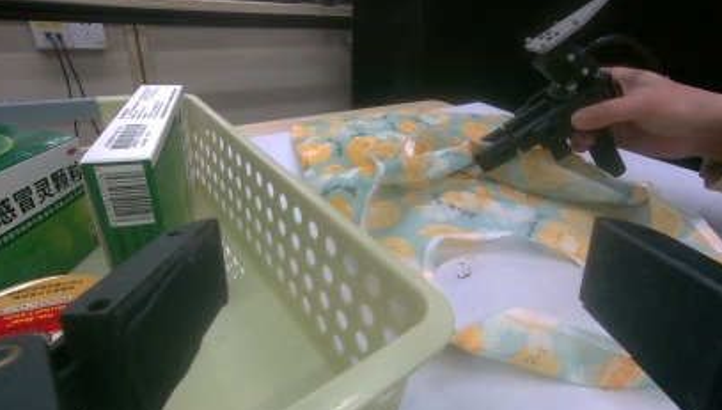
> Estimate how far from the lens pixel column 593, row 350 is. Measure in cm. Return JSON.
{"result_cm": 22.2}
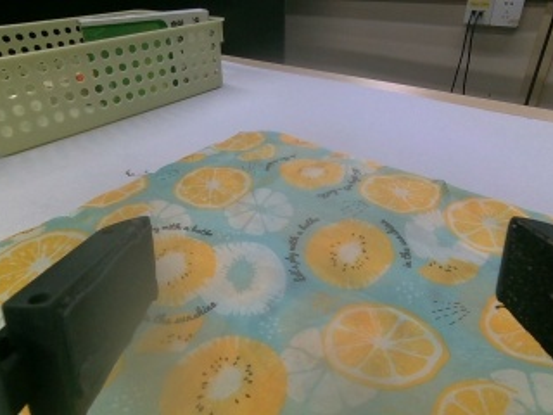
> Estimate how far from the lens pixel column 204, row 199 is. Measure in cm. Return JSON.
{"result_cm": 24.9}
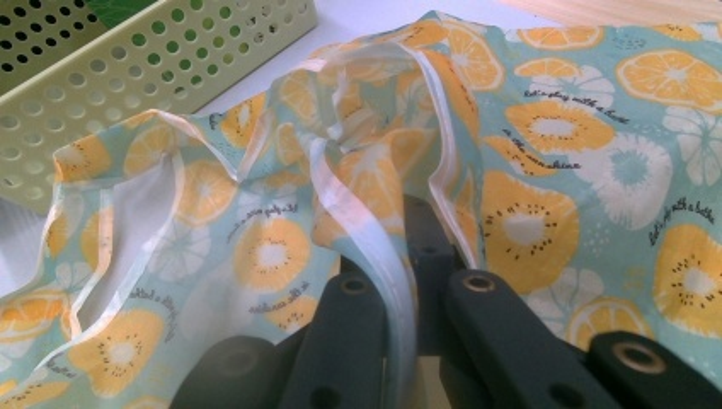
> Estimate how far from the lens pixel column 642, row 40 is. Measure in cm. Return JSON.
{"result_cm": 20.6}
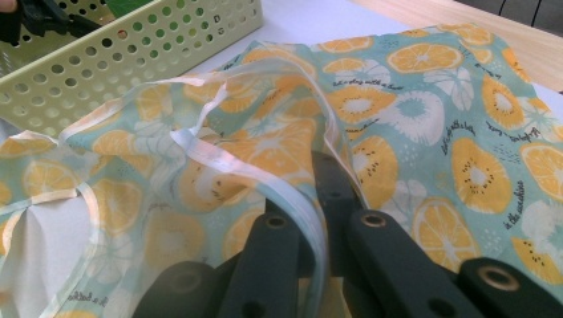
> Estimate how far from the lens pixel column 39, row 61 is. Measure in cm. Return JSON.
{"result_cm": 22.5}
